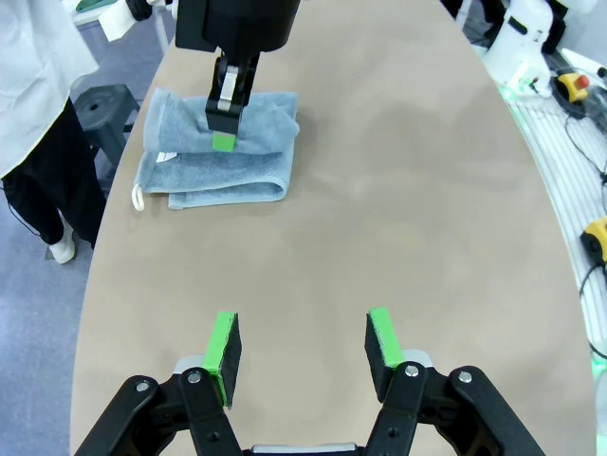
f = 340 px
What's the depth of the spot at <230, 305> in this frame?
It's 0.325 m away.
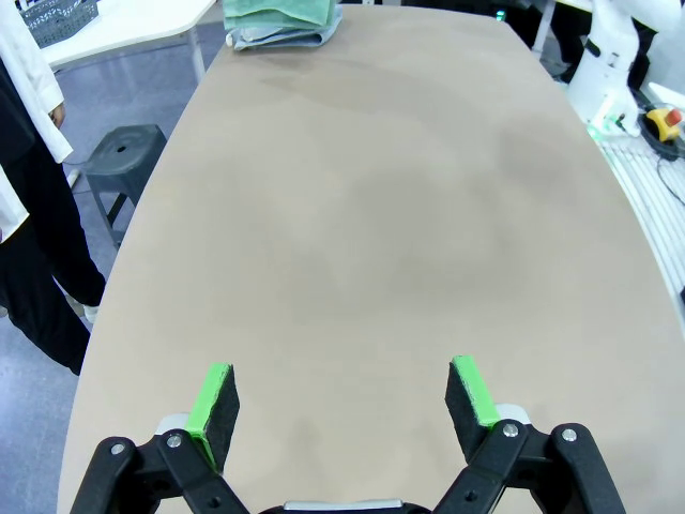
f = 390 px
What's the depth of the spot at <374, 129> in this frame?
It's 0.457 m away.
